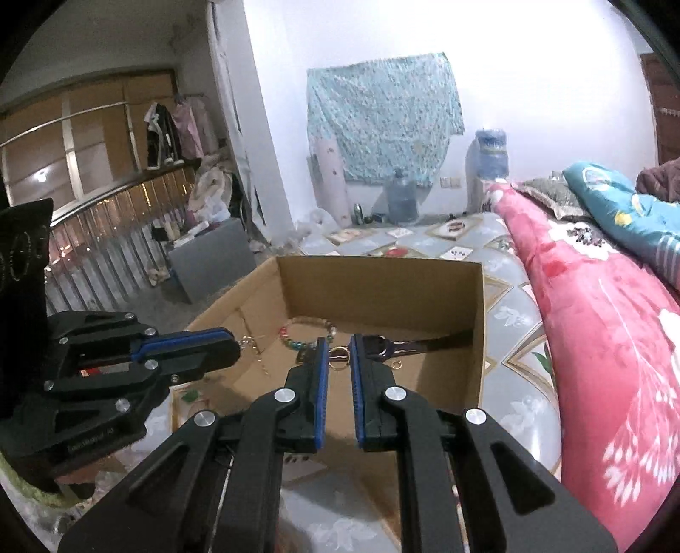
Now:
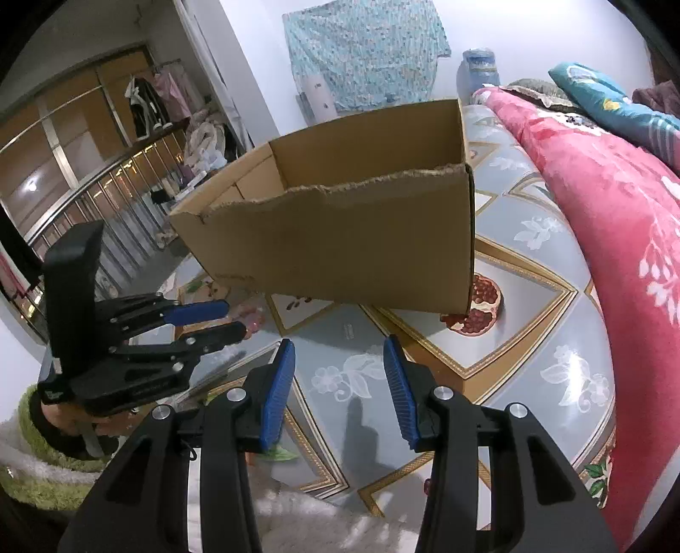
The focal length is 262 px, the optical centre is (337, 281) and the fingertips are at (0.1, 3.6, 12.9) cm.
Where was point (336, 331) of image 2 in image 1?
[328, 494]
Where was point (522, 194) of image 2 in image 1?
[520, 365]
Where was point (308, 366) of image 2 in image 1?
[303, 519]
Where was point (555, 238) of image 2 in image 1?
[538, 422]
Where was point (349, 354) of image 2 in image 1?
[339, 516]
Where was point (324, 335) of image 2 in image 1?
[318, 496]
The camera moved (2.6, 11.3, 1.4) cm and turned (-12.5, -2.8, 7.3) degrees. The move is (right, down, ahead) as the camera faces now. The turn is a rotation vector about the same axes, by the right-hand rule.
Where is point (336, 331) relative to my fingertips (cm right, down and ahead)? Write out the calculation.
In image 1: (328, 494)
Lens distortion: too large to triangulate
Estimated depth ≈ 20.6 cm
Right of the camera = (x − centre x) × depth ÷ focal length = (336 − 337) × 20.6 ÷ 262 = -0.1 cm
Down from the camera = (y − centre y) × depth ÷ focal length = (331 − 281) × 20.6 ÷ 262 = 3.9 cm
Offset = (right, down, depth) − fingertips = (-0.1, 3.9, 20.6) − (0.1, 3.6, 12.9) = (-0.2, 0.3, 7.7) cm
Between the fingers? no
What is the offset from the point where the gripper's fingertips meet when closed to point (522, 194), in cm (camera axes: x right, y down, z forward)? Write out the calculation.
In image 1: (520, 365)
Lens distortion: too large to triangulate
Estimated depth ≈ 22.8 cm
Right of the camera ≈ 20.8 cm
Down from the camera ≈ -9.8 cm
Offset = (right, down, depth) − fingertips = (20.8, -9.8, 22.8) − (0.1, 3.6, 12.9) = (20.7, -13.4, 9.9) cm
Between the fingers? no
